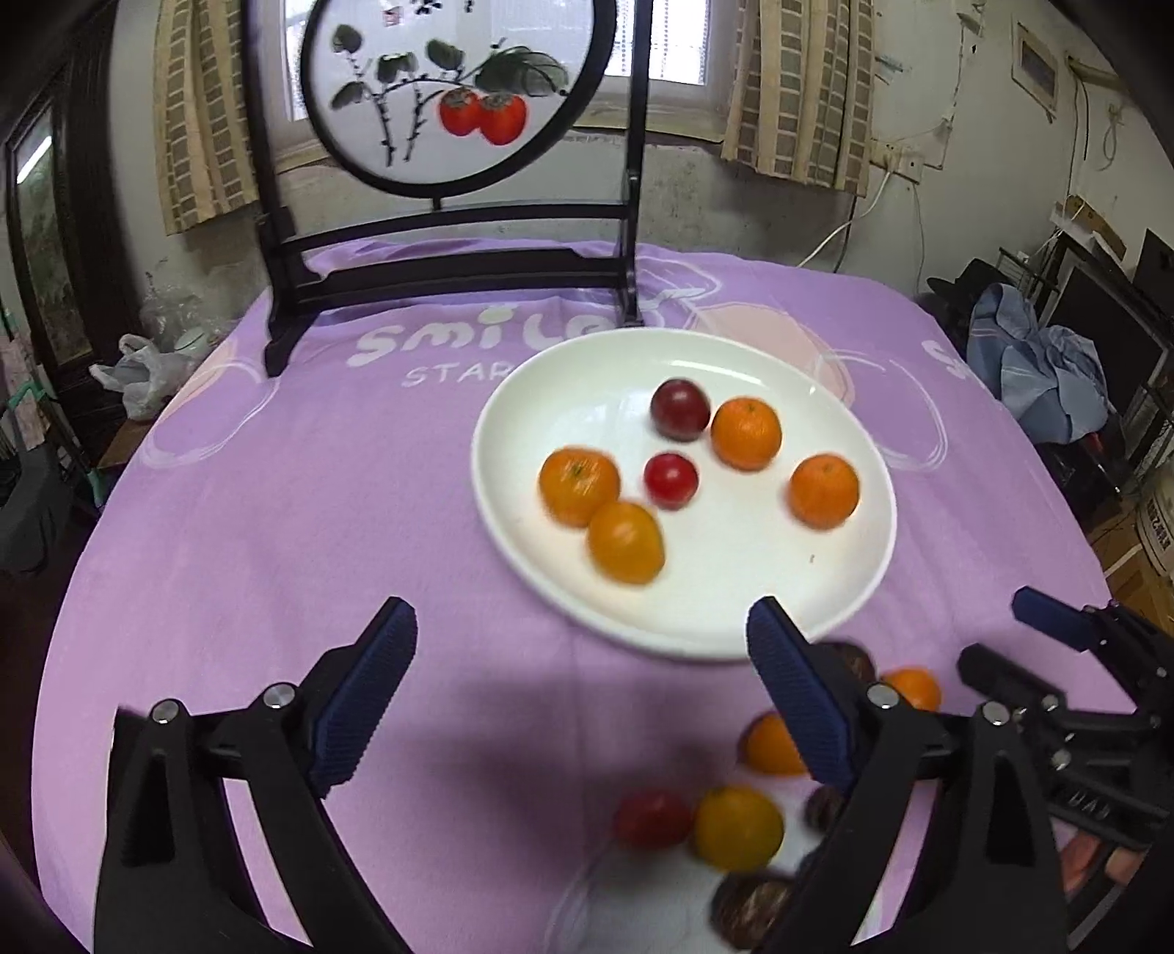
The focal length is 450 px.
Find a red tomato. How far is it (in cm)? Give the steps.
Location: (671, 481)
Endpoints: (650, 460), (690, 500)
Span in pixels = sqrt((690 - 650)**2 + (500 - 460)**2) = 57 px
Actual span ~ 3.0 cm
Distance from the camera = focal length * actual span / span in pixels = 450 * 3.0 / 57 = 23.7 cm
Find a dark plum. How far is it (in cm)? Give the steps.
Location: (681, 408)
Endpoints: (652, 396), (707, 424)
Span in pixels = sqrt((707 - 652)**2 + (424 - 396)**2) = 62 px
Actual span ~ 3.8 cm
Distance from the camera = focal length * actual span / span in pixels = 450 * 3.8 / 62 = 27.6 cm
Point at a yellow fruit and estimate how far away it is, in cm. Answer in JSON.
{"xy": [737, 825], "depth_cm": 12.2}
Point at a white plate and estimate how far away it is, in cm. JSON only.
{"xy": [844, 579], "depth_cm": 20.5}
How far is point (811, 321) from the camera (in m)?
0.400
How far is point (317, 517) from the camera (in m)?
0.241
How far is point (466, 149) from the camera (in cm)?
28.0
